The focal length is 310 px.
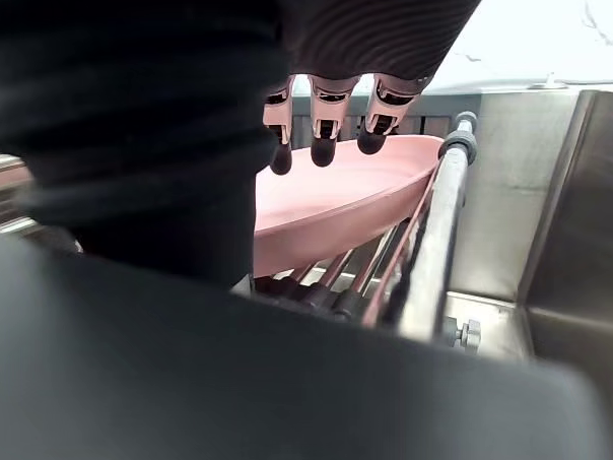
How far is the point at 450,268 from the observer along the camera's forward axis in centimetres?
7.9

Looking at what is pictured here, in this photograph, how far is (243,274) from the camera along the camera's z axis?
0.069 m

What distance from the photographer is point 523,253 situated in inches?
11.12

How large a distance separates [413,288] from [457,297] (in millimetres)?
288

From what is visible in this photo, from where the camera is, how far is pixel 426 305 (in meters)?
0.064

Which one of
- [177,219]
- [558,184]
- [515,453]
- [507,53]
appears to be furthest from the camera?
[507,53]

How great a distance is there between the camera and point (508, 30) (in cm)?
34.4

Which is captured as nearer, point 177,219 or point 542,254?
point 177,219

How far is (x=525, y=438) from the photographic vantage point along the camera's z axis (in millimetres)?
33

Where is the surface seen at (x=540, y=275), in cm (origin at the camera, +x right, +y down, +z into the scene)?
(20.7, 4.1, 27.9)

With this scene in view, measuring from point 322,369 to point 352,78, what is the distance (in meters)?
0.081

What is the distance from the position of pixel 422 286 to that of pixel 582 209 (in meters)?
0.265

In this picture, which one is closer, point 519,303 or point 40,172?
point 40,172

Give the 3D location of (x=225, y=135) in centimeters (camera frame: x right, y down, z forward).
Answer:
(-1.5, -1.7, 5.5)

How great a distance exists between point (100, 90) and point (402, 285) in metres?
0.067

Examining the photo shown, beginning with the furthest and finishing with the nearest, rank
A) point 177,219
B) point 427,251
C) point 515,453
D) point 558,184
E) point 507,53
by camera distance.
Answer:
point 507,53
point 558,184
point 427,251
point 177,219
point 515,453

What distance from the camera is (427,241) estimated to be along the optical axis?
3.22 inches

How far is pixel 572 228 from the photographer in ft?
0.834

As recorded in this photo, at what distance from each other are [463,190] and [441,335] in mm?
57

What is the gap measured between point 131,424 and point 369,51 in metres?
0.083

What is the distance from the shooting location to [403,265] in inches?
3.08

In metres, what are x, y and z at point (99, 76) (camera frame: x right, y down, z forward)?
(-0.030, -0.022, 0.043)
